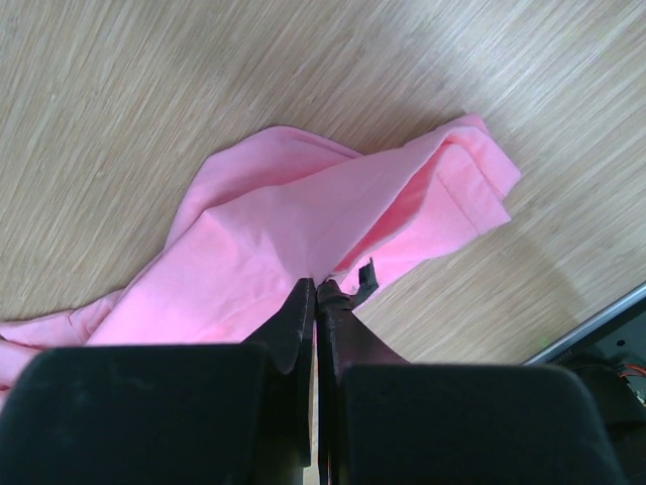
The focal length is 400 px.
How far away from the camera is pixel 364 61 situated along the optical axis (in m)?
0.25

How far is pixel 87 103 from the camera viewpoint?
273mm

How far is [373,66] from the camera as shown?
25.1 centimetres

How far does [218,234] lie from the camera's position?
0.965 feet

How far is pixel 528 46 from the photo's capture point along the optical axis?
0.785ft

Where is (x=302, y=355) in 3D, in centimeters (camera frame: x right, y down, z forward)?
(-0.5, 2.3, 8.0)

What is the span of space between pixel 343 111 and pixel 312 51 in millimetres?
42

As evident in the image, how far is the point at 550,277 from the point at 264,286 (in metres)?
0.22

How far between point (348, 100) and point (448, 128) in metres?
0.07

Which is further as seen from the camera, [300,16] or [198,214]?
[198,214]

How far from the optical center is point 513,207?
284 mm

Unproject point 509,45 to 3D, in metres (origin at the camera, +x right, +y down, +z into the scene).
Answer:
(0.113, -0.120, 0.240)

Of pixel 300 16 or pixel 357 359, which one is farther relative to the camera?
pixel 300 16

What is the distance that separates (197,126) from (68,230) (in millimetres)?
147

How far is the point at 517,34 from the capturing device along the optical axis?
0.24 meters

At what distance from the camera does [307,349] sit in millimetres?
85

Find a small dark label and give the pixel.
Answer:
(363, 281)

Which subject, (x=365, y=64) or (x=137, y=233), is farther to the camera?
(x=137, y=233)
